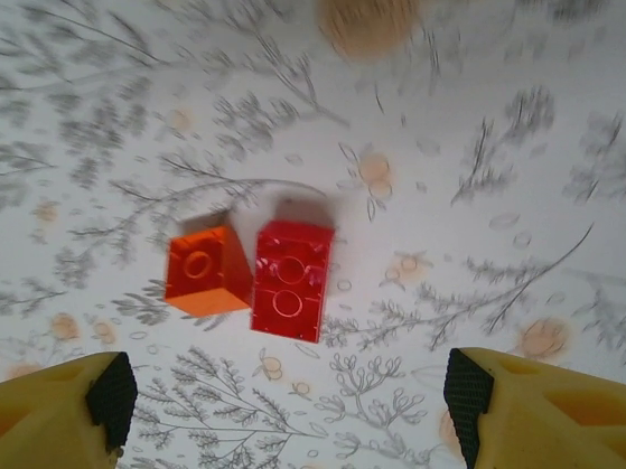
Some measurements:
Prompt: For the red brick near column 291, row 279 to reach the location of the orange brick near column 206, row 269, what distances along the camera's left/right, up/down and forward/back are needed?
Response: 38 mm left, 3 mm up, 9 mm forward.

Prompt: Is the red brick near column 291, row 279 over 17 mm across?
Response: Yep.

